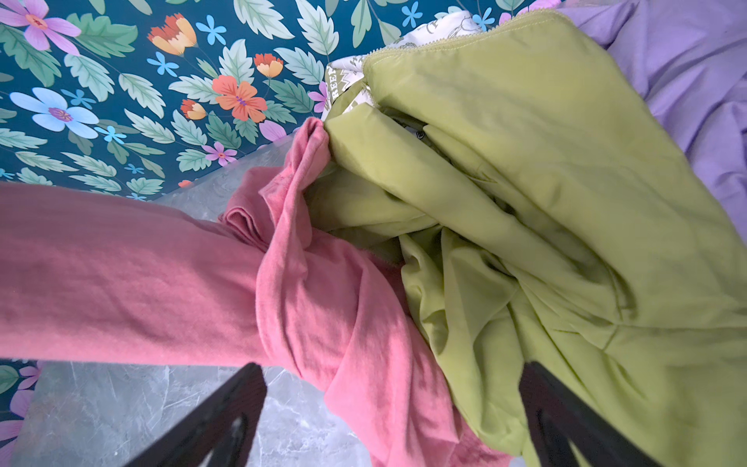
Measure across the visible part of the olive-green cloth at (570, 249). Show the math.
Actual size ≈ 18.7 cm
Edges: (435, 354), (686, 160)
Apparent size = √((686 − 435)² + (354 − 160)²) = 317 px
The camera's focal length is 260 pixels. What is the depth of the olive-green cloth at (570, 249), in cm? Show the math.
Distance = focal length × actual size ÷ apparent size = 260 × 18.7 ÷ 317 = 15.3 cm
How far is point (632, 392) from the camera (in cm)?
14.5
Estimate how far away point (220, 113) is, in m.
0.437
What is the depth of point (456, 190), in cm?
17.8
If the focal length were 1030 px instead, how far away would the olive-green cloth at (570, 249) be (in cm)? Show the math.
Distance = focal length × actual size ÷ apparent size = 1030 × 18.7 ÷ 317 = 60.8 cm
